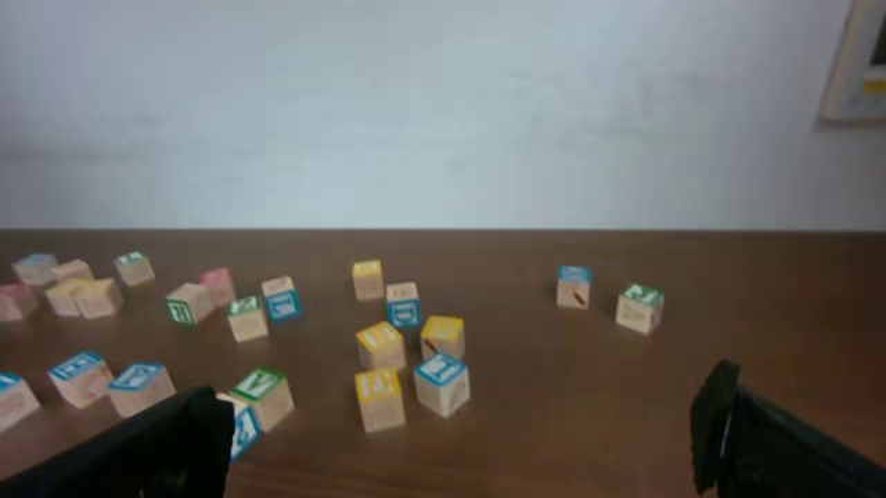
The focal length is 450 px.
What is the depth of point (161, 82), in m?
0.619
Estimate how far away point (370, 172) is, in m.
0.630
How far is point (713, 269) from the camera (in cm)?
50.1
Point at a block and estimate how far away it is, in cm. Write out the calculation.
Location: (440, 374)
Opposite edges: (419, 401), (465, 365)
Span in pixels = sqrt((465 - 419)**2 + (401 - 365)**2) = 58 px
Actual span ~ 4.5 cm
Distance = focal length * actual span / span in pixels = 450 * 4.5 / 58 = 34.9 cm
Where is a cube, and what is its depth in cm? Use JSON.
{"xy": [143, 386], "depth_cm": 34.3}
